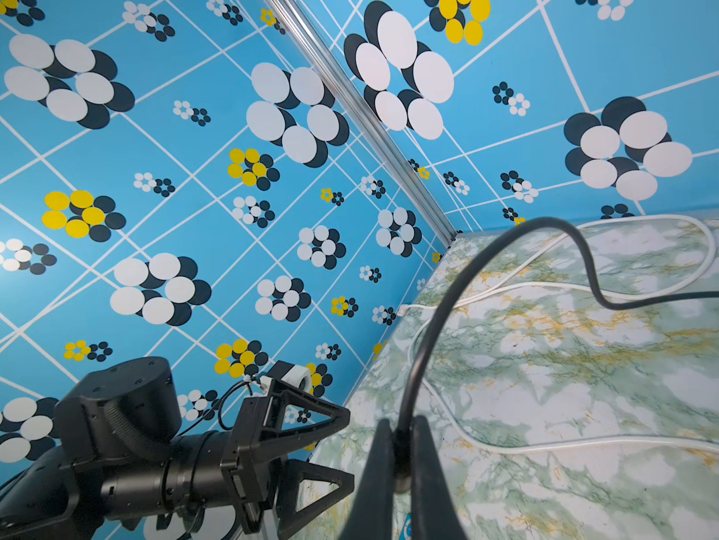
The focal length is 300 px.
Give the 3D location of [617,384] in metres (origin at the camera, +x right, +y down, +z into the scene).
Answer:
(0.308, 0.128, 0.332)

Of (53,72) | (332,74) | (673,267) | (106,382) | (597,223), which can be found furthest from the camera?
(332,74)

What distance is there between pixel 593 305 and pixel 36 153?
900 mm

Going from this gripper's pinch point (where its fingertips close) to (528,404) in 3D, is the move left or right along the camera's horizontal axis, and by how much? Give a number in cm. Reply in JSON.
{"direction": "right", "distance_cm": 22.1}

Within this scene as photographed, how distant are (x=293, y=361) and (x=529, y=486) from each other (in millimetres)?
515

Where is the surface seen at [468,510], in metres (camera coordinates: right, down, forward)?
(0.136, 0.278, 0.367)

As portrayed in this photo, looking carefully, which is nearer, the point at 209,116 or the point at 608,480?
the point at 608,480

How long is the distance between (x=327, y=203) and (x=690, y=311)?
0.659 metres

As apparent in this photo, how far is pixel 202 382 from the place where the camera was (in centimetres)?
64.0

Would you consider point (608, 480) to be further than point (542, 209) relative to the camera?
No

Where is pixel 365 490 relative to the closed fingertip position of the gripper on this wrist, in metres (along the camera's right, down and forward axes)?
(-0.009, -0.005, -0.031)

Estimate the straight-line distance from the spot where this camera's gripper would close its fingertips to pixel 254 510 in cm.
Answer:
23.1

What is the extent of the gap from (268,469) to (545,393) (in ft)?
1.139

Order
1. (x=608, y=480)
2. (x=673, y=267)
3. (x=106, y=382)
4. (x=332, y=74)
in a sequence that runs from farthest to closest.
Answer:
(x=332, y=74) → (x=673, y=267) → (x=608, y=480) → (x=106, y=382)

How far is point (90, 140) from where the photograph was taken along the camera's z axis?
563 millimetres

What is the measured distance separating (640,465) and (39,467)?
53.8 cm

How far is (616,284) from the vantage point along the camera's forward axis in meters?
0.407

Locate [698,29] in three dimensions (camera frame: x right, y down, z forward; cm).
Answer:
(37.7, -25.0, 29.3)

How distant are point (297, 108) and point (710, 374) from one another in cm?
79.7

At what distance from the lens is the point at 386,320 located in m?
0.810

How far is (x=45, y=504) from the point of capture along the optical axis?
254mm

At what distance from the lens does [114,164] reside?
0.577m

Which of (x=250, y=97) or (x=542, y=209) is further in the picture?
(x=250, y=97)

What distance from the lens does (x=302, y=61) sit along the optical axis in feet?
2.312

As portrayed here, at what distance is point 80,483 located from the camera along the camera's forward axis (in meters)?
0.262

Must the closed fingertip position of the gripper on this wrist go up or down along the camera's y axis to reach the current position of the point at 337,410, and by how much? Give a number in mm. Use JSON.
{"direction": "down", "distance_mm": 73}

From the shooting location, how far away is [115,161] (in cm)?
57.8
